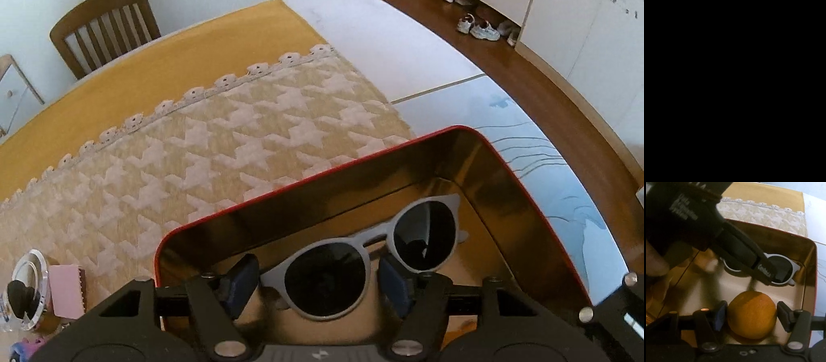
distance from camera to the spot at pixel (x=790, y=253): 21.4 cm
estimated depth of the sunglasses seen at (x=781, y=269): 20.3 cm
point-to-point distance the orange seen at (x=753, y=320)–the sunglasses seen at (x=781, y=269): 10.8 cm
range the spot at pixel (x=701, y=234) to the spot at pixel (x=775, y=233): 14.8 cm
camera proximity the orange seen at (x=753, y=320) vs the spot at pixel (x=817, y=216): the orange seen at (x=753, y=320)
